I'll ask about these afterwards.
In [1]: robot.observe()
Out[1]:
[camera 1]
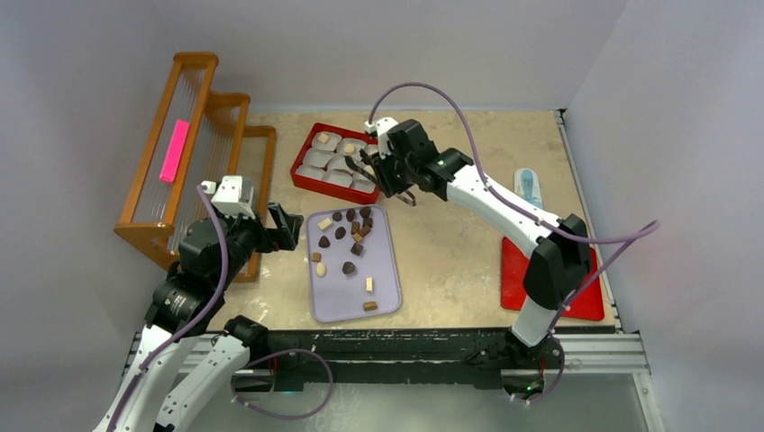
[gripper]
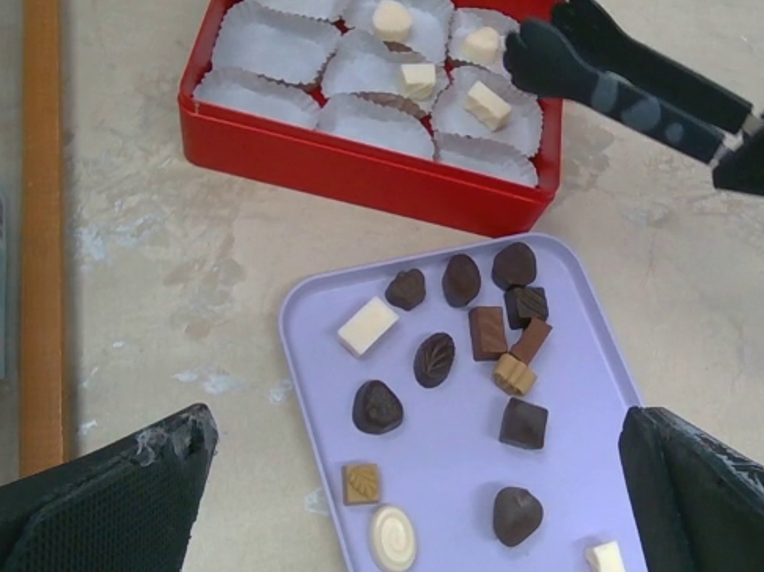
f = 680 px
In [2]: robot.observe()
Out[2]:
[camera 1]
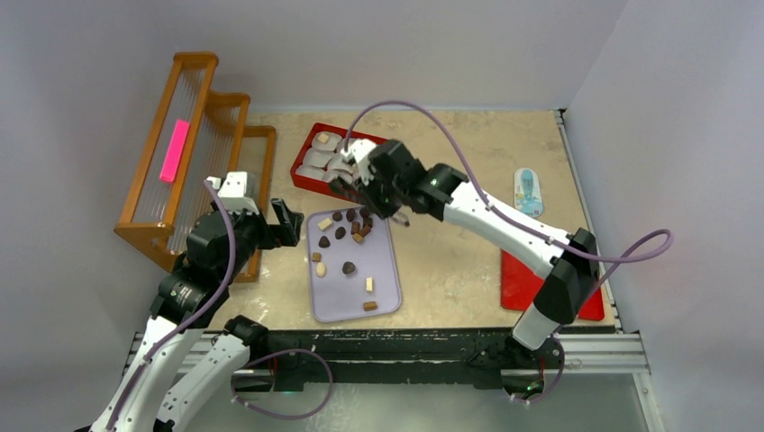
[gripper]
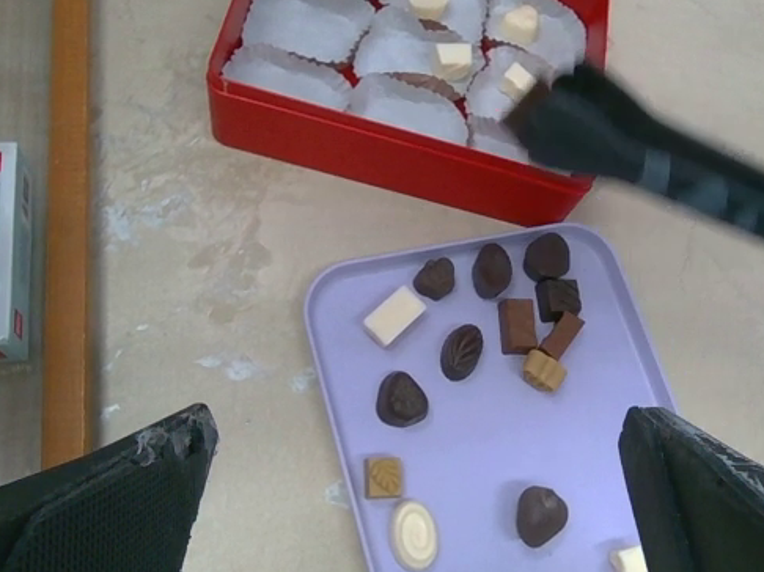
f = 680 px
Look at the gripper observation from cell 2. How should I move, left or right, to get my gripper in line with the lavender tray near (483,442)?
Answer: right
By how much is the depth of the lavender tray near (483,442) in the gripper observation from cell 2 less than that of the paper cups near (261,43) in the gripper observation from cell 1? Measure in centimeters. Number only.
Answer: 6.2
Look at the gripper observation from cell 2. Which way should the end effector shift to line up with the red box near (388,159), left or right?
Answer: left
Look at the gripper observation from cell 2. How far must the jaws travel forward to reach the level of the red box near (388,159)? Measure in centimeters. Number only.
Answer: 27.6
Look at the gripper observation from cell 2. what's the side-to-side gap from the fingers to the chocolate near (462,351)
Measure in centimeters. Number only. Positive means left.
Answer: -0.5
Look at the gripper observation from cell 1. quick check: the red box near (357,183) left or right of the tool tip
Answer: left
